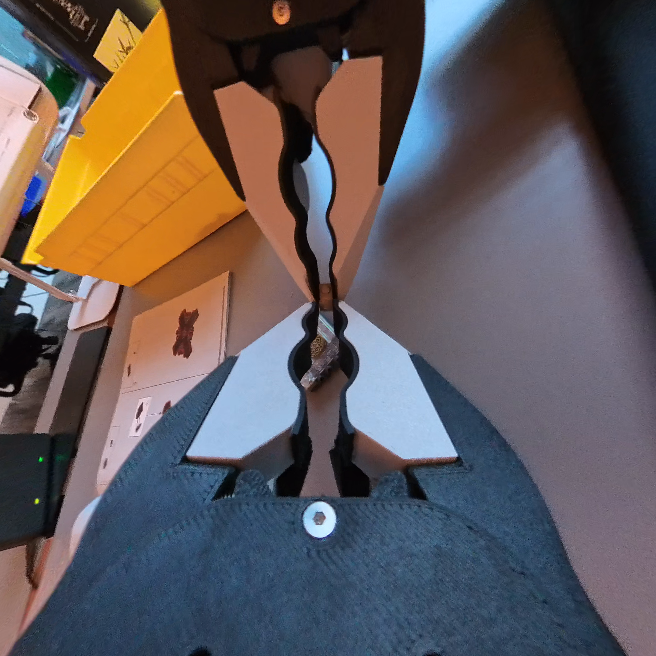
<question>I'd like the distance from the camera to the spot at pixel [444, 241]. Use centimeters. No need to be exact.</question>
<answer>Approx. 16 centimeters</answer>
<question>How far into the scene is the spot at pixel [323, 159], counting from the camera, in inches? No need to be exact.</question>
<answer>Approx. 10 inches</answer>
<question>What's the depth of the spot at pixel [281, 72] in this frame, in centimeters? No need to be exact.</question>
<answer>Approx. 12 centimeters</answer>
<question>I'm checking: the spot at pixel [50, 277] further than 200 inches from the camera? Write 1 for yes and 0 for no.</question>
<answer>0</answer>
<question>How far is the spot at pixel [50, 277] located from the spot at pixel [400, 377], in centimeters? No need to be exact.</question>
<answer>Approx. 478 centimeters</answer>
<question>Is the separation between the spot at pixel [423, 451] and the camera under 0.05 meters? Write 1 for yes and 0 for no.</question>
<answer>0</answer>
